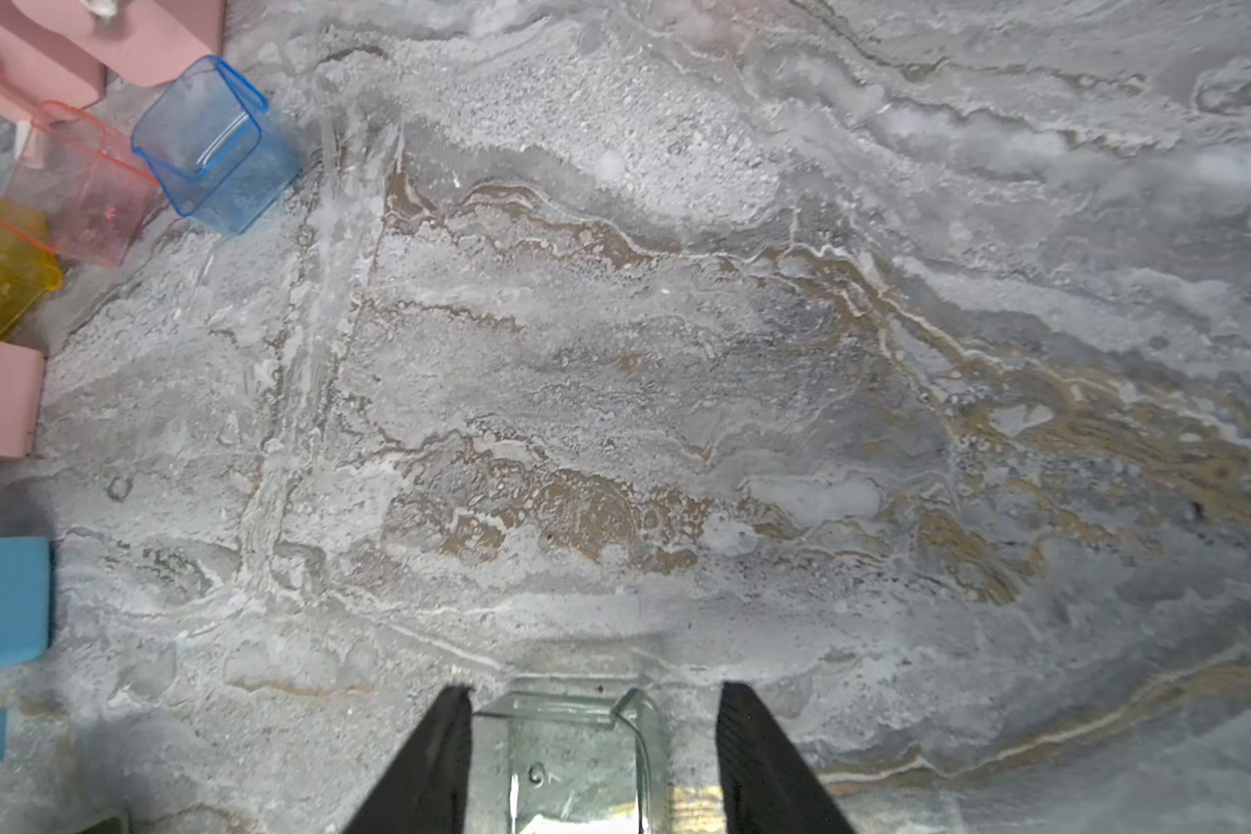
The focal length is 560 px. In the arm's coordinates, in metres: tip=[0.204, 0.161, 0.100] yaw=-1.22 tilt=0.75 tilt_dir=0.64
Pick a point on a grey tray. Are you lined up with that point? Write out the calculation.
Grey tray: at (567, 795)
Going straight down, the gripper lands at: (676, 640)
Gap right in the picture ≈ -0.037 m
Gap up in the picture ≈ -0.046 m
Picture right, in the arm's axes = (cos(yaw), sin(yaw)) = (cos(-1.22), sin(-1.22)) = (0.344, -0.939)
Picture up, in the arm's axes = (-sin(yaw), cos(yaw)) = (0.939, 0.344)
Move = gap right × picture right + gap up × picture up = -0.037 × (0.344, -0.939) + (-0.046) × (0.939, 0.344) = (-0.056, 0.019) m
Target = tip + move = (0.204, 0.161) + (-0.056, 0.019) = (0.148, 0.180) m
Distance to move = √((-0.056)² + 0.019²) = 0.059 m
Lined up (within 0.02 m)? 0.059 ≥ 0.02, so no
